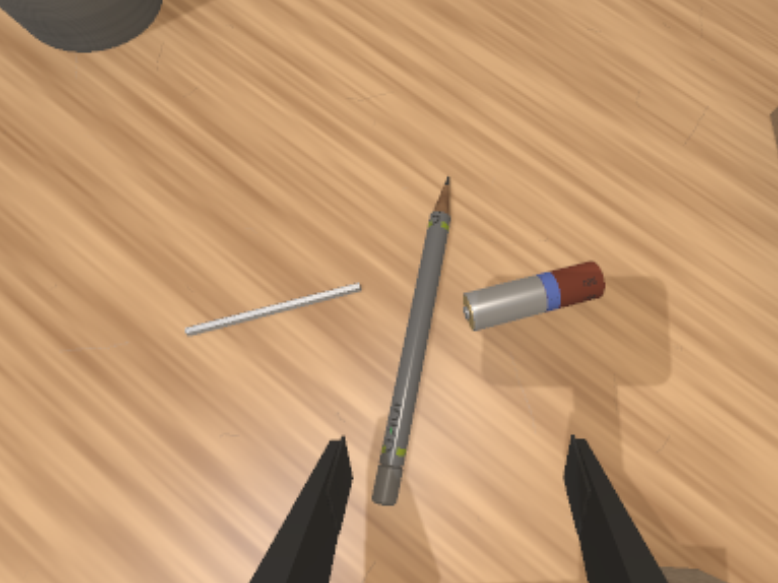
Horizontally, the pen @ 413,356 is offset from the gripper to the left.
To reach the driver bit @ 273,309, the hand has to go left.
Measured from the fingertips, the spot at pixel 478,309 is 5.0 centimeters away.
Only counting the approach direction, the battery @ 533,295 is forward of the fingertip plane by 4.9 centimeters.
